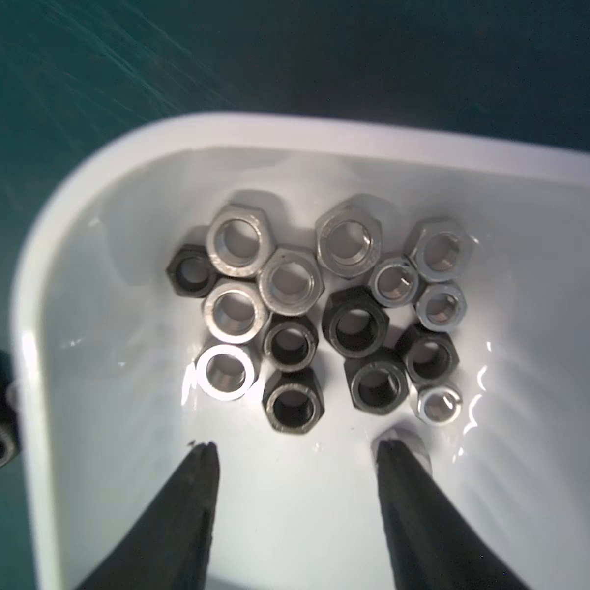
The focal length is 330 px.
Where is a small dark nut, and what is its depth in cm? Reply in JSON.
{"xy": [377, 379], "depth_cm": 14.0}
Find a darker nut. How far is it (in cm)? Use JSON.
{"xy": [354, 316], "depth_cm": 13.4}
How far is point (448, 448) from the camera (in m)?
0.154
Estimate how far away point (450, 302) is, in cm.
13.5
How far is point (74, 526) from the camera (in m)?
0.094
